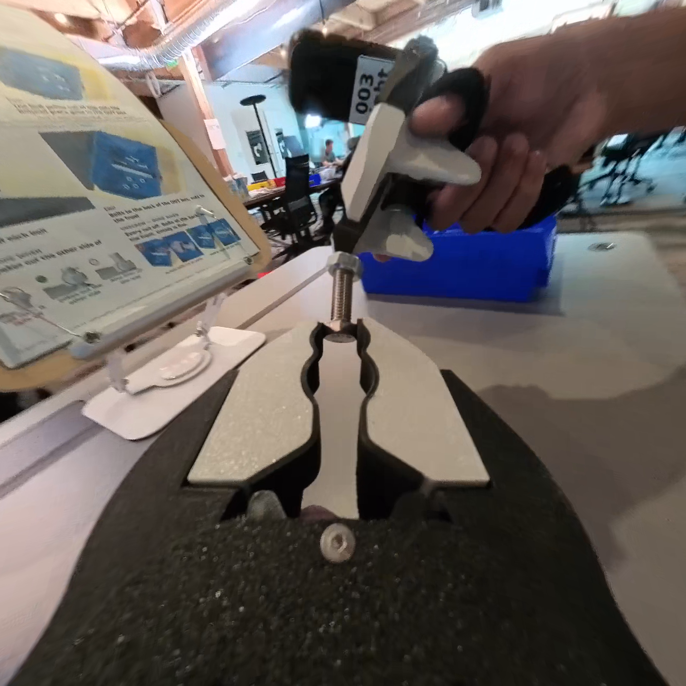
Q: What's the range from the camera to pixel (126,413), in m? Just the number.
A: 0.367
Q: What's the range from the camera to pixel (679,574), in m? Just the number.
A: 0.155
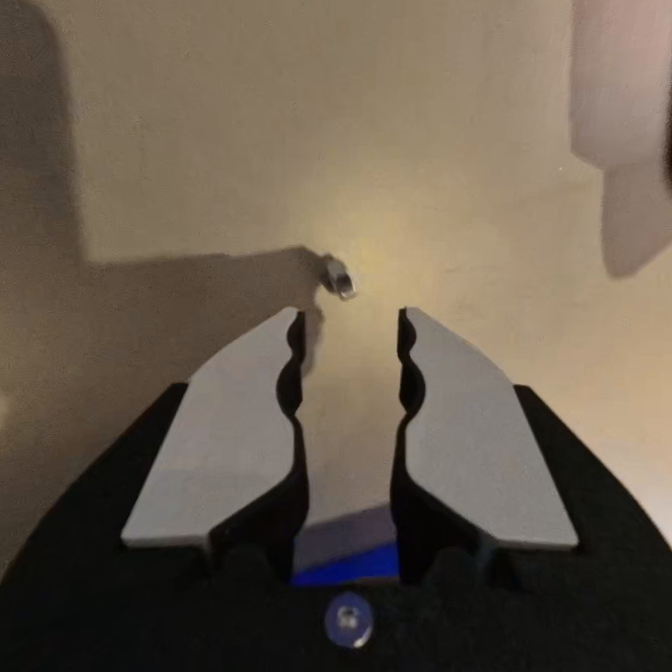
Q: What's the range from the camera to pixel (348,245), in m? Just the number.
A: 0.185
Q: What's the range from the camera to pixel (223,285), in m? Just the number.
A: 0.179
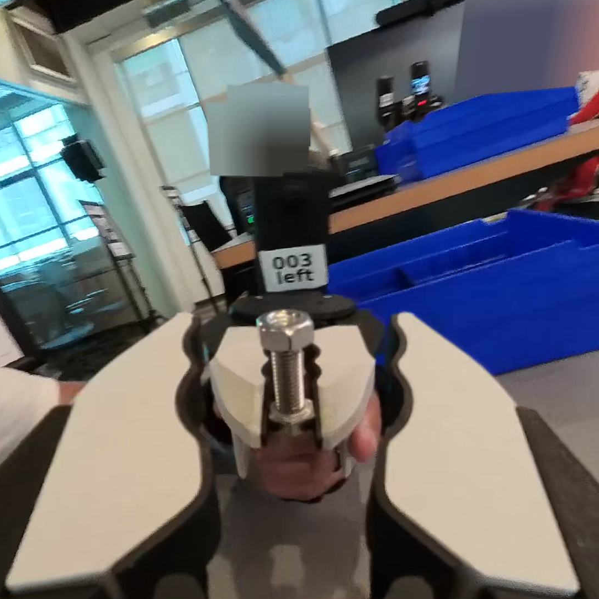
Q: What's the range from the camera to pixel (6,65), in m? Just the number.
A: 3.734
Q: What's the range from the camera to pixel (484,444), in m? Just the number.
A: 0.079
